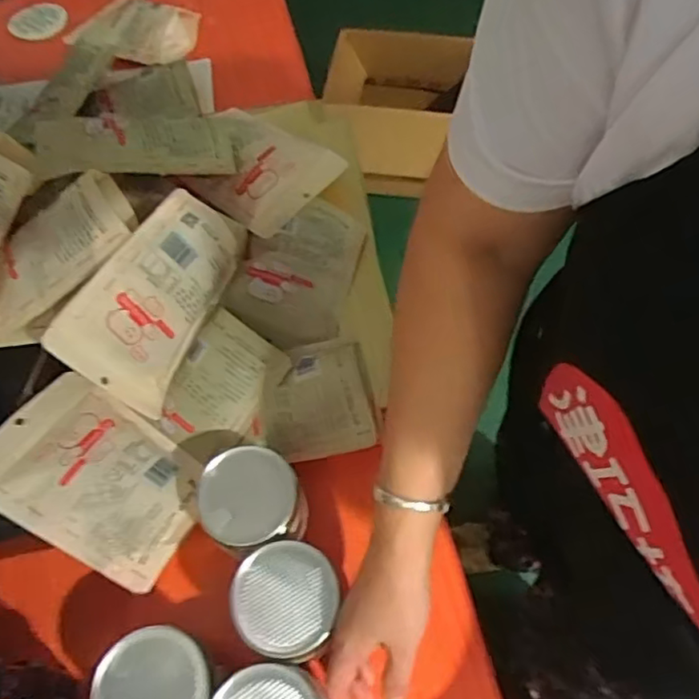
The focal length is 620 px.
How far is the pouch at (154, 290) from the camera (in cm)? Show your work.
Endpoints: (210, 207), (96, 384)
Real span ≈ 19.4 cm
Span in the image = √((210 − 96)² + (384 − 207)²) = 211 px
Depth = focal length × real span ÷ span in the image = 620 × 19.4 ÷ 211 = 57.0 cm
